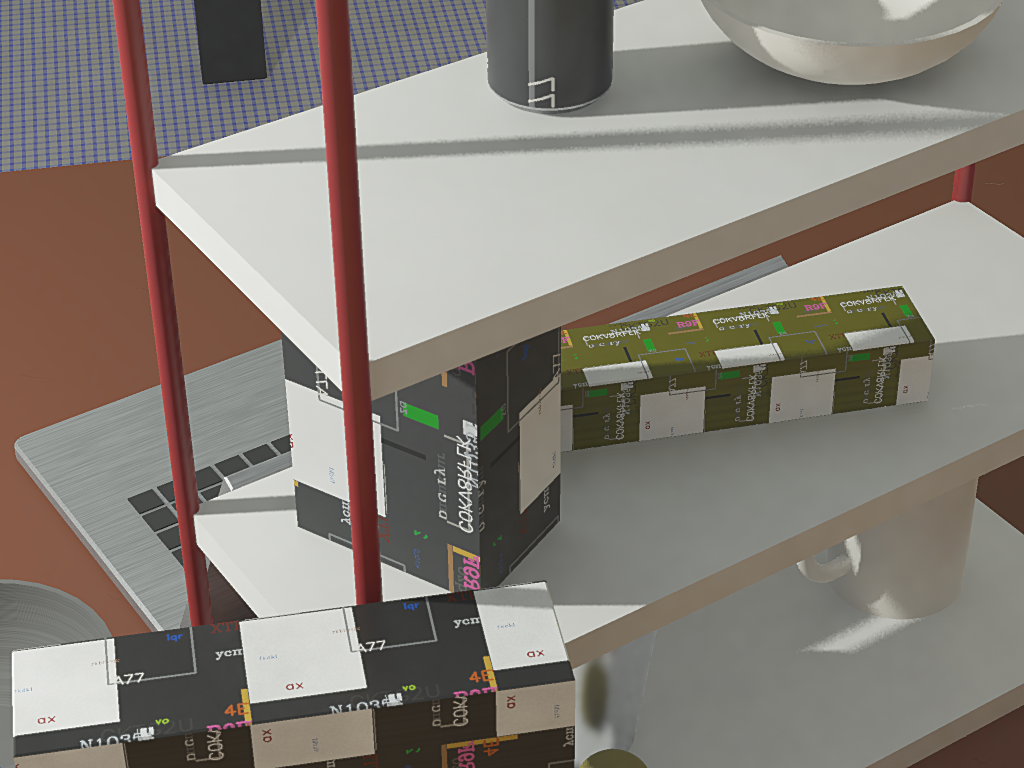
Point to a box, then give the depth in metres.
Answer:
(742, 367), 1.071 metres

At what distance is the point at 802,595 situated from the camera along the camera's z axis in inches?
49.99

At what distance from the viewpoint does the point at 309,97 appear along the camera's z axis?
358.1 centimetres

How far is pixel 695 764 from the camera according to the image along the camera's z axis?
1.170 meters

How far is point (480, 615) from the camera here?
34.56 inches

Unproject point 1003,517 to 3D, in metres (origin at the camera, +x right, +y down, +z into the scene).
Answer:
(0.286, 0.078, 1.348)

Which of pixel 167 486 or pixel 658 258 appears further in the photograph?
pixel 167 486

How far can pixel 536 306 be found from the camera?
0.863 m

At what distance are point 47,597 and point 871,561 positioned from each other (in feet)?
1.440

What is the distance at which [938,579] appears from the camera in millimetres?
1242

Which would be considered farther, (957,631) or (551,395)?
(957,631)

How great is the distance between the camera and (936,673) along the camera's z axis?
4.003ft

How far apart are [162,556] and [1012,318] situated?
1.609 ft

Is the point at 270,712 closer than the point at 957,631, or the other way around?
the point at 270,712

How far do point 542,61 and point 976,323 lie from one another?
32.1 cm

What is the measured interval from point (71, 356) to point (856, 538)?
538mm

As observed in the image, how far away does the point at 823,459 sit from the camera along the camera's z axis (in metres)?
1.073

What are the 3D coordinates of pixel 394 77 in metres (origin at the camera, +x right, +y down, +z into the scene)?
(-0.184, -0.481, 3.628)
